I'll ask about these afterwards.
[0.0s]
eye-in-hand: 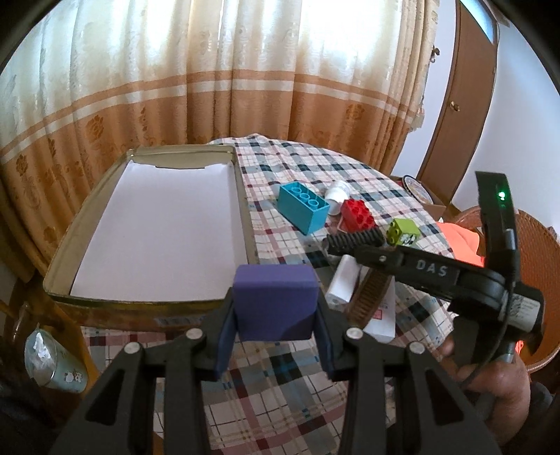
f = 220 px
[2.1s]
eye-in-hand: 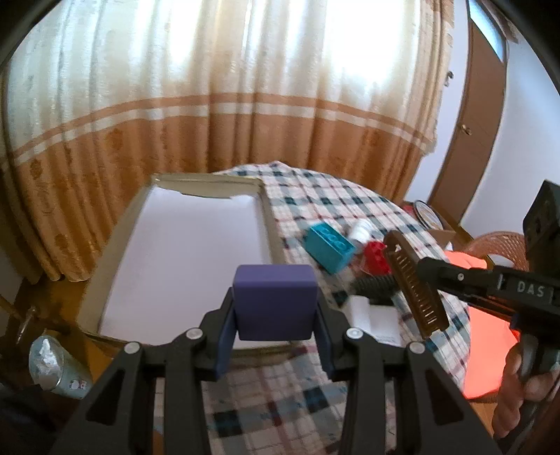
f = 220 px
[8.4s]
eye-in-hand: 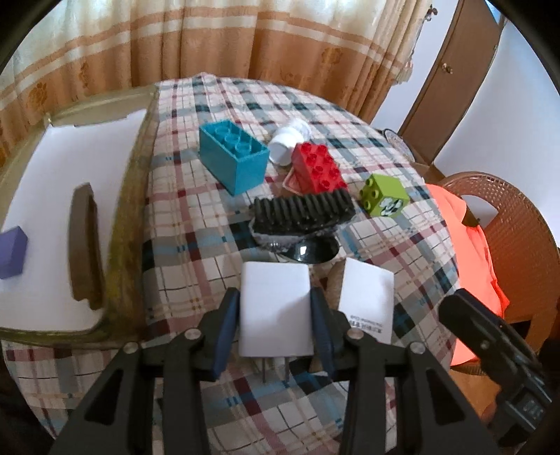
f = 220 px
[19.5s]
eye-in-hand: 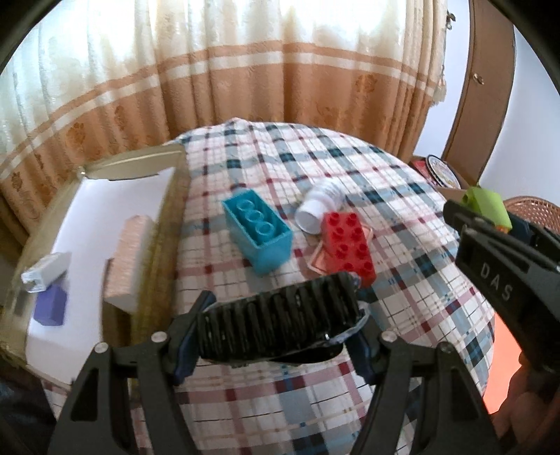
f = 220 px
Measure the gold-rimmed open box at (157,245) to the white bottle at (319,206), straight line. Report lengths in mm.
140

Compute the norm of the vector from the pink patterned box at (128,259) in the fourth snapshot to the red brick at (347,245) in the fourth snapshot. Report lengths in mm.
159

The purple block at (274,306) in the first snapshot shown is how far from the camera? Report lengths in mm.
95

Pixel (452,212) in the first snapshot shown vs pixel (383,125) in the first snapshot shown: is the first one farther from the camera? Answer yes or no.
Yes.

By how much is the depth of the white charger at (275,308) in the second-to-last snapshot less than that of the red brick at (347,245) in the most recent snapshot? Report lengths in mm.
45

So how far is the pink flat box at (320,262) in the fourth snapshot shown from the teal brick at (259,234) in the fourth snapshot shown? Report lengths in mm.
55

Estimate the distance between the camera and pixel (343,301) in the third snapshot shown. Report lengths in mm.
116

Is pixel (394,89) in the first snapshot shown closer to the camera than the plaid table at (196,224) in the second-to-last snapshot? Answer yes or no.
No.

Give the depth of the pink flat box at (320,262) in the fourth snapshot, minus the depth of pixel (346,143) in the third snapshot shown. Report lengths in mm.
-96

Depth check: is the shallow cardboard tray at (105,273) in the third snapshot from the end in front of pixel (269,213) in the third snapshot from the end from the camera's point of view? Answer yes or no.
Yes.

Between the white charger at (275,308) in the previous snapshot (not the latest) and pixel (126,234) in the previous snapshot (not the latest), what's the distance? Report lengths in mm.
91

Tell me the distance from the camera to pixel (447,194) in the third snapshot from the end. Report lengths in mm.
1212

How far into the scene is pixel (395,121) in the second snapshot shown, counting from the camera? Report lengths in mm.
649

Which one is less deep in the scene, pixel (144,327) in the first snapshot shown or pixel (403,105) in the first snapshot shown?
pixel (144,327) in the first snapshot shown

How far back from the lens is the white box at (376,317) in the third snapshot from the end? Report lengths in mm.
201

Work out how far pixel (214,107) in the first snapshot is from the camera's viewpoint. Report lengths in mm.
532

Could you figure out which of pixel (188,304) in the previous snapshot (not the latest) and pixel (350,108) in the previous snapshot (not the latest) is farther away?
pixel (350,108) in the previous snapshot (not the latest)

